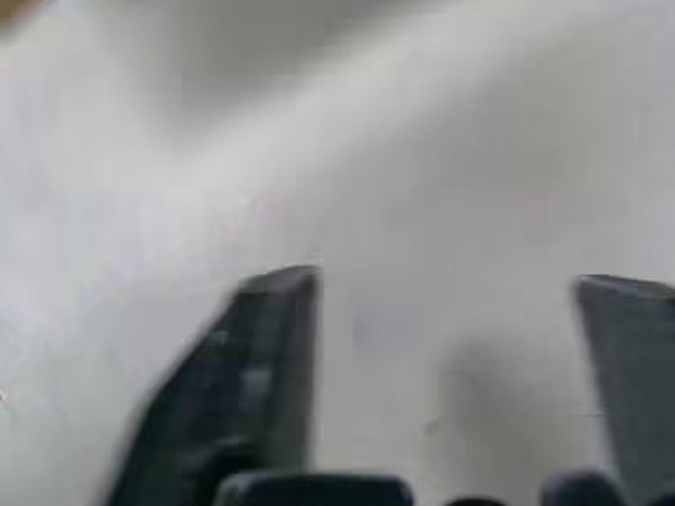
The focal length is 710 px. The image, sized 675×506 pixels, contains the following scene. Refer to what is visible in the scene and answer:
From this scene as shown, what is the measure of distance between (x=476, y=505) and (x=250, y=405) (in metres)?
0.02

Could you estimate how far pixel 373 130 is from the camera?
0.16 metres

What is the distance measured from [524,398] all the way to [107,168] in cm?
11.3

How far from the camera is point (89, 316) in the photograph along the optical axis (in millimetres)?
162

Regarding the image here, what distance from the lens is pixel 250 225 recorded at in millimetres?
161

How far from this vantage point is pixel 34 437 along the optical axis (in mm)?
153

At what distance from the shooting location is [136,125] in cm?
18.0

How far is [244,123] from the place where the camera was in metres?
0.17

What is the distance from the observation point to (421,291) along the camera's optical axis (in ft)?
0.47

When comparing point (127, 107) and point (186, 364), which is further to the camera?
point (127, 107)

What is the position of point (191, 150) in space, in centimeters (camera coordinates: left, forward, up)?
(3.5, 17.3, 2.4)

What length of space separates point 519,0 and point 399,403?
97mm

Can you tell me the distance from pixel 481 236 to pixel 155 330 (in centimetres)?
7.3

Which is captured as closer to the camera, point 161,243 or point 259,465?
point 259,465

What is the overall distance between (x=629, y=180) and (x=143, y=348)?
10.9 centimetres

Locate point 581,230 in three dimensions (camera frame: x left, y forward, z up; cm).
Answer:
(-4.9, 13.9, 0.5)

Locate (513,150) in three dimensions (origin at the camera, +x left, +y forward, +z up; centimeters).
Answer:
(-3.8, 15.0, 2.2)

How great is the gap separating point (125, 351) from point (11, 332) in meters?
0.03

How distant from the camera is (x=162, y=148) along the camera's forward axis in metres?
0.17

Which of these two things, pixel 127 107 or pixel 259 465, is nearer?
pixel 259 465

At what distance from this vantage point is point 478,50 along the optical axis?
0.527 feet
